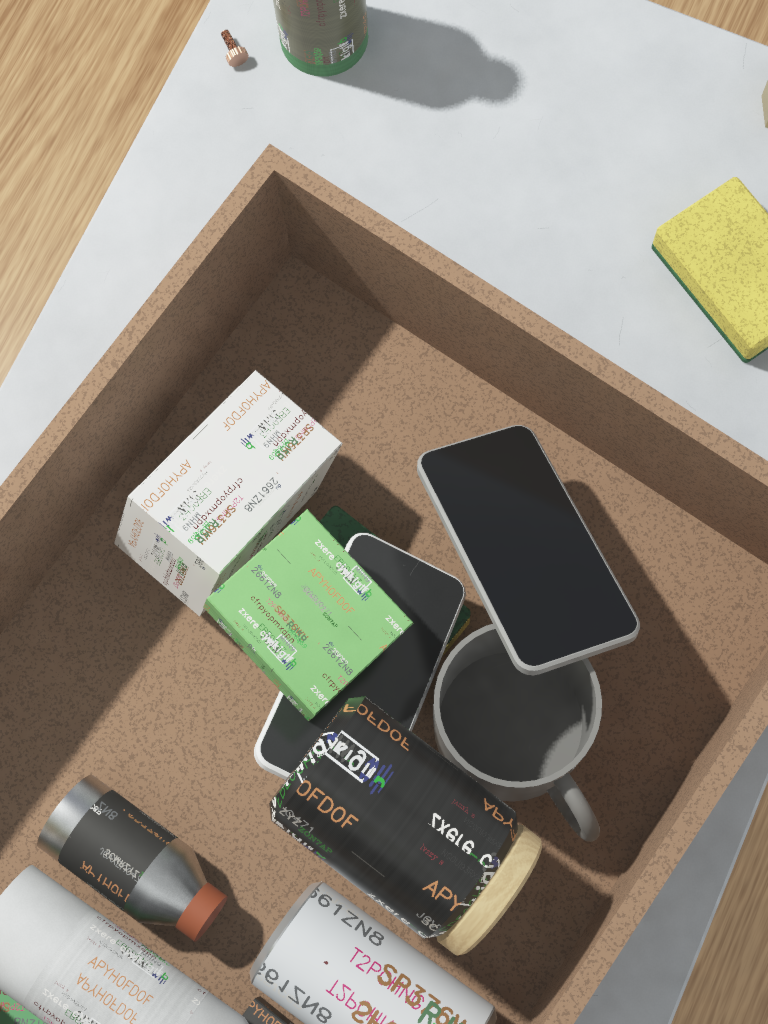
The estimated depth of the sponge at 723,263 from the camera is nine hundred eighty-three millimetres.
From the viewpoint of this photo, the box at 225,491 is eight hundred eighty-two millimetres away.
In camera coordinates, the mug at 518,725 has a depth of nine hundred thirty-six millimetres.
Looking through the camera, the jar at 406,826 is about seven hundred seventy-five millimetres away.
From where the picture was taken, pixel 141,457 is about nine hundred eighty-nine millimetres away.
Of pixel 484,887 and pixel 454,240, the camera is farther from pixel 454,240.
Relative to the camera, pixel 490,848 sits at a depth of seven hundred eighty millimetres.
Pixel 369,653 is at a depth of eight hundred fifty-two millimetres.
